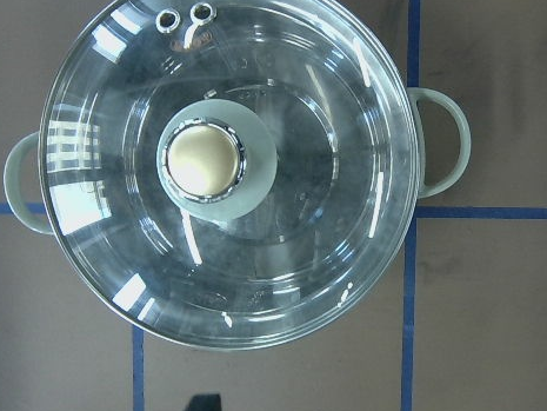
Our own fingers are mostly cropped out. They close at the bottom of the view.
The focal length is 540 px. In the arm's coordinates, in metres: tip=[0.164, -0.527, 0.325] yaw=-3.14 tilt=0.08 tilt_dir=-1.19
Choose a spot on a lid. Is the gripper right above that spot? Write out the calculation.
Lid: at (229, 170)
Going straight down, the gripper lands at: (373, 289)
Gap right in the picture ~ -0.074 m
Gap up in the picture ~ 0.073 m
Picture right, in the arm's axes = (cos(yaw), sin(yaw)) = (cos(-3.14), sin(-3.14)) = (-1.000, -0.002)
Picture up, in the arm's axes = (-sin(yaw), cos(yaw)) = (0.002, -1.000)
Move = gap right * picture right + gap up * picture up = -0.074 * (-1.000, -0.002) + 0.073 * (0.002, -1.000) = (0.074, -0.073) m
New position = tip + move = (0.164, -0.527) + (0.074, -0.073) = (0.238, -0.600) m
Length of the move = sqrt(0.074**2 + (-0.073)**2) = 0.104 m
Lined up (within 0.02 m)? 0.104 >= 0.02, so no
